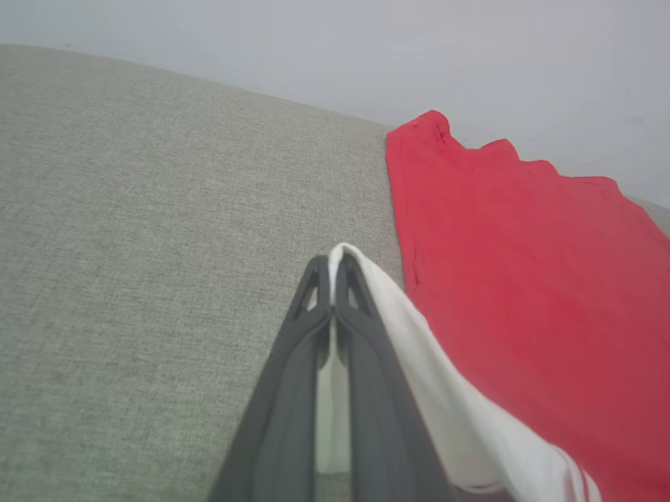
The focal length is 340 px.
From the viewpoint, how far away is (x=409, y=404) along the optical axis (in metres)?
0.061

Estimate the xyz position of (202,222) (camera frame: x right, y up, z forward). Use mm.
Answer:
(-78, 17, 200)

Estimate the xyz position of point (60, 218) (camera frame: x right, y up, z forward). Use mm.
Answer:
(-145, 17, 178)

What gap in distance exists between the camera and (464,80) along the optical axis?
506 millimetres

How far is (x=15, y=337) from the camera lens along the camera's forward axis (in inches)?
5.39

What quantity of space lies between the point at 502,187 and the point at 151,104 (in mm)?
331

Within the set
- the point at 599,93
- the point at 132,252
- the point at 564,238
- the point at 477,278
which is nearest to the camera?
the point at 132,252

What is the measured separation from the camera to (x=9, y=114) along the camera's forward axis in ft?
0.752

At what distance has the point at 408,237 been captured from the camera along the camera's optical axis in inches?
9.27

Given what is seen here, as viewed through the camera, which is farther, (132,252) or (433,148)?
(433,148)

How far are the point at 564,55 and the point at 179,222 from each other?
0.586 metres

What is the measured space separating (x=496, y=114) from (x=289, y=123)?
1.302ft

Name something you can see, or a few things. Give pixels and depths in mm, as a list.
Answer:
- pale wall (388, 56): 484 mm

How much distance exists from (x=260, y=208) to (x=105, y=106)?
0.164 m

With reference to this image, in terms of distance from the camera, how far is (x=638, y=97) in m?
0.518

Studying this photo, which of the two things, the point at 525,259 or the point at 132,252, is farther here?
the point at 525,259

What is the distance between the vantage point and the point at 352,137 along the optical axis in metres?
0.335

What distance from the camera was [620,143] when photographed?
1.894ft
